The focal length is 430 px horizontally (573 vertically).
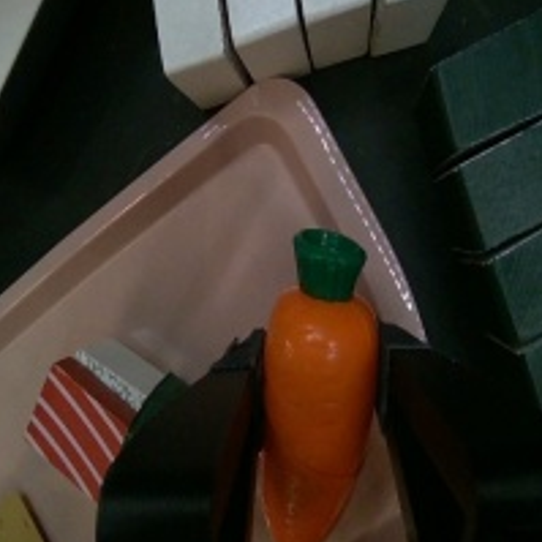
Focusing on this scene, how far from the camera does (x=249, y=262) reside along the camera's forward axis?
0.178 meters

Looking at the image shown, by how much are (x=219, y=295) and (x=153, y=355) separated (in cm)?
3.5

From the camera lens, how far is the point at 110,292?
191mm

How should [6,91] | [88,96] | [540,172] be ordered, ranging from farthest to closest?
[88,96], [6,91], [540,172]

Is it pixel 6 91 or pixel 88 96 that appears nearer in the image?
pixel 6 91

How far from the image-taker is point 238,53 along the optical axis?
5.53 inches

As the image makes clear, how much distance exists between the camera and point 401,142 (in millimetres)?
165

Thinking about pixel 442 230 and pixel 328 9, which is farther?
pixel 442 230

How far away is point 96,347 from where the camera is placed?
0.563 feet

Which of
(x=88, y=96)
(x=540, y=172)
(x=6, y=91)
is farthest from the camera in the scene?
(x=88, y=96)

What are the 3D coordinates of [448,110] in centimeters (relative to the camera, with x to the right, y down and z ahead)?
(5.3, -3.6, 12.5)

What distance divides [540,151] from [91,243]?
0.545ft

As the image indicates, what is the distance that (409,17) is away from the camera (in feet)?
0.453

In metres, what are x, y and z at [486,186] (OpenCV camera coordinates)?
(0.064, -0.019, 0.123)

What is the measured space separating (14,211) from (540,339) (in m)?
0.215

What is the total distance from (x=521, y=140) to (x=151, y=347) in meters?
0.151

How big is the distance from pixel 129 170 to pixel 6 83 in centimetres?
4.9

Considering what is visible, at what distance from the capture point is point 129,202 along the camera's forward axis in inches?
6.96

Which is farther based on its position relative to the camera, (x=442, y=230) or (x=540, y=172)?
(x=442, y=230)

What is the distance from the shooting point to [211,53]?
0.138m

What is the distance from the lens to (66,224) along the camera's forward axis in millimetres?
196

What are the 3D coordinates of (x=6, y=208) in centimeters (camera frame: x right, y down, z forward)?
(-12.0, -2.1, 20.2)

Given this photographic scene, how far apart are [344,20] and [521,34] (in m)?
0.052
